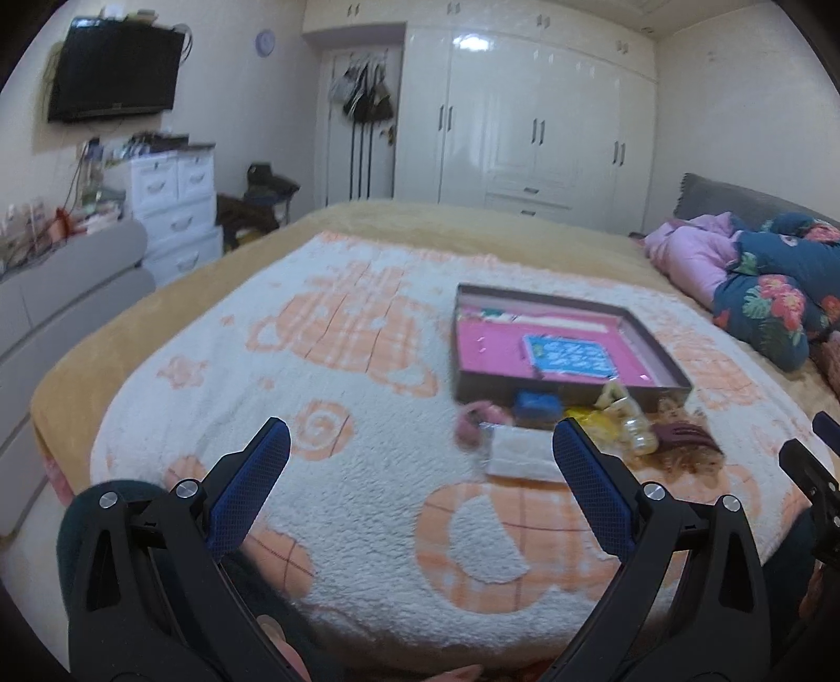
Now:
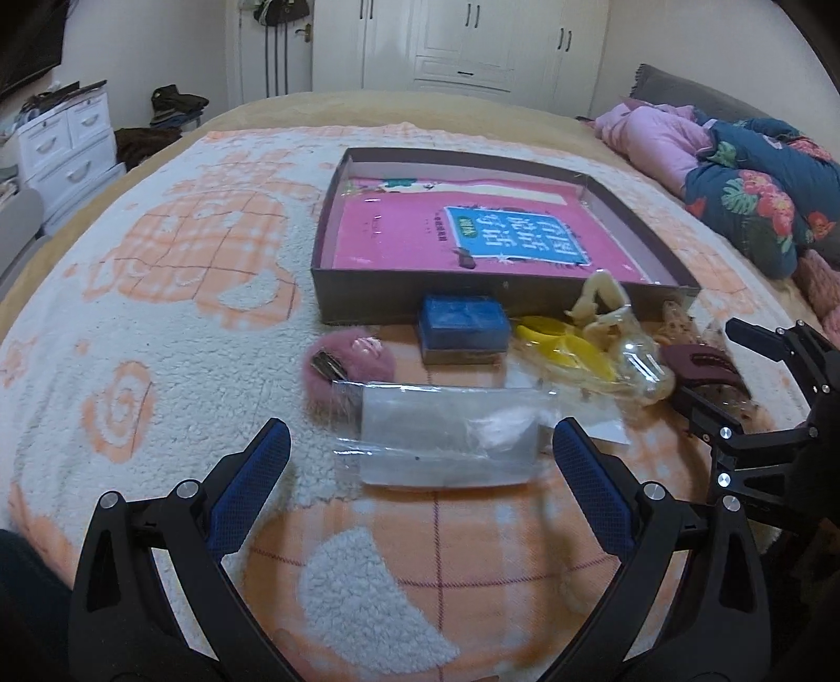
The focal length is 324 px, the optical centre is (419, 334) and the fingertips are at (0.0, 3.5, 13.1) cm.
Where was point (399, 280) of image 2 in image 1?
[506, 381]
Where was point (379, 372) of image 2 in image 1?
[500, 422]
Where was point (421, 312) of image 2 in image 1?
[516, 399]
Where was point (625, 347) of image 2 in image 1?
[627, 423]
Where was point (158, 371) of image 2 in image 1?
[353, 411]
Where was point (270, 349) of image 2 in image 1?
[430, 409]
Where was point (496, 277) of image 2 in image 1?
[556, 383]
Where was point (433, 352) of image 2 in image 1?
[522, 419]
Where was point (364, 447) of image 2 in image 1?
[492, 455]
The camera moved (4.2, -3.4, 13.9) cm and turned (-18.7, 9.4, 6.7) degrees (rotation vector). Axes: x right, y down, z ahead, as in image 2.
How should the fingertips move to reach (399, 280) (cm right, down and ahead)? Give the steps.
In image 1: (506, 381)
Lens distortion: too large to triangulate
Depth by eye ≈ 16.2 cm
Right of the camera = (x − centre x) × depth / focal length = (399 − 419) × 16.2 / 324 = -1.0 cm
Down from the camera = (y − centre y) × depth / focal length = (280 − 334) × 16.2 / 324 = -2.7 cm
Offset = (right, down, depth) − fingertips = (-1.0, -2.7, 16.2) − (0.0, 3.5, 13.1) = (-1.0, -6.2, 3.1) cm
Between the fingers? no
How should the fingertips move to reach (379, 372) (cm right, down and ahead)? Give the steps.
In image 1: (500, 422)
Lens distortion: too large to triangulate
Depth by eye ≈ 12.6 cm
Right of the camera = (x − centre x) × depth / focal length = (379 − 419) × 12.6 / 324 = -1.6 cm
Down from the camera = (y − centre y) × depth / focal length = (372 − 334) × 12.6 / 324 = 1.5 cm
Offset = (right, down, depth) − fingertips = (-1.6, 1.5, 12.6) − (0.0, 3.5, 13.1) = (-1.6, -2.0, -0.5) cm
Between the fingers? no
